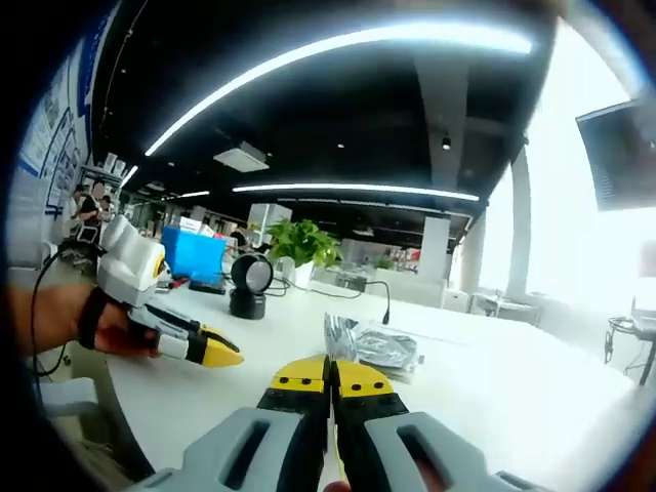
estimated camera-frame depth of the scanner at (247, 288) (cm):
40.3
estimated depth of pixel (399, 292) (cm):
120.0
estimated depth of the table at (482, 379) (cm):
25.3
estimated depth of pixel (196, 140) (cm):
318.3
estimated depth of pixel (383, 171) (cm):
364.8
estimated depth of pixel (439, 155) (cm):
272.1
